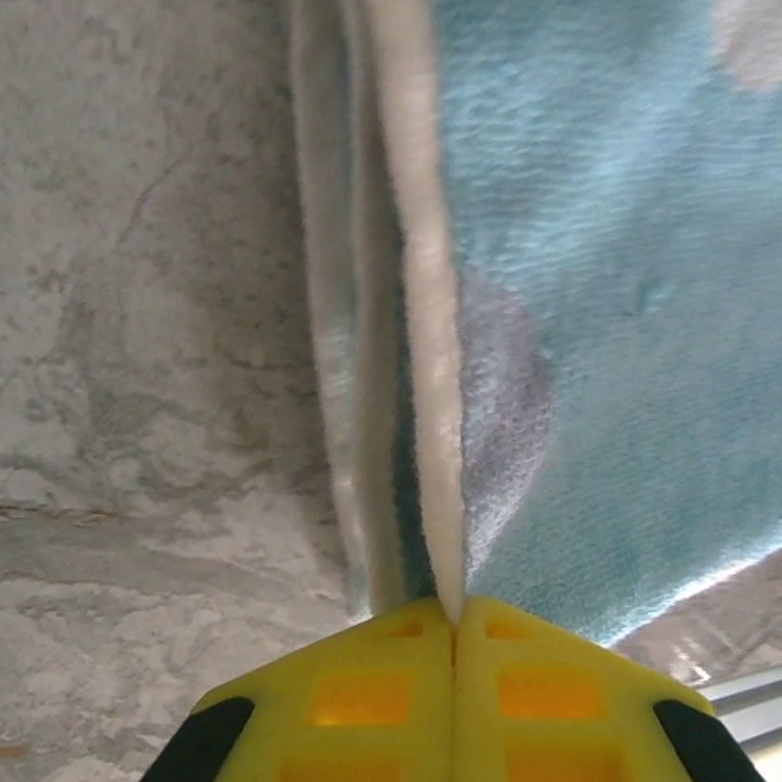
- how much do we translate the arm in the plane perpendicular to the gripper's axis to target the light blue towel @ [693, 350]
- right 2.2 inches and up 0.7 inches
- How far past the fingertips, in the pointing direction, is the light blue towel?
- around 2.6 inches
